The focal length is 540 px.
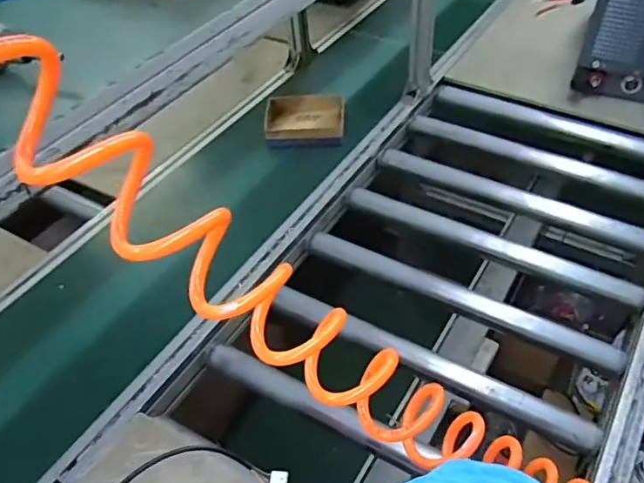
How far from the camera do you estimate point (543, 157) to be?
1.170 metres

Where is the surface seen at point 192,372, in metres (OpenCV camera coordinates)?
(-0.202, 0.210, 0.842)

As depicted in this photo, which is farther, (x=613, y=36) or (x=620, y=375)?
(x=613, y=36)

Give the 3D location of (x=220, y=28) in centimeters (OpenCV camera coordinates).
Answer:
(-12.7, -26.8, 73.5)

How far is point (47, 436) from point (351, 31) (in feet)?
4.058

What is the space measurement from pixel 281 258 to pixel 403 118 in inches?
18.93

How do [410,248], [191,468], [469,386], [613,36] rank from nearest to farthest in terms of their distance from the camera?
[191,468] < [469,386] < [613,36] < [410,248]

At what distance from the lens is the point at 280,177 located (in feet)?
3.896

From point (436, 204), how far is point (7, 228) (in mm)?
999

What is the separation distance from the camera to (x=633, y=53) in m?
1.151

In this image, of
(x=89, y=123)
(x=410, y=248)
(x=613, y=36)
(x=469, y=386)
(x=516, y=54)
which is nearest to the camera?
(x=89, y=123)

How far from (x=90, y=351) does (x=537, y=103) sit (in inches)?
43.29

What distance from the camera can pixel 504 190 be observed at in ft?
3.551

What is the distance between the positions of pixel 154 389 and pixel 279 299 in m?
0.246

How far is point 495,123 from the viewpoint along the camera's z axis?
131.2cm

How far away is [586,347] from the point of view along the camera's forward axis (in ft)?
2.688

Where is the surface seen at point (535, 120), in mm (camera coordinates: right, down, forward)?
(508, -281, 1286)

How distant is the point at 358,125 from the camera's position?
1.197 metres

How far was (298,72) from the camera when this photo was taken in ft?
4.601

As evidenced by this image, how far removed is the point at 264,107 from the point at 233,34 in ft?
1.584

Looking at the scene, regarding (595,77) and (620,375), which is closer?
(620,375)

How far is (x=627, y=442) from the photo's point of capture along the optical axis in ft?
2.227
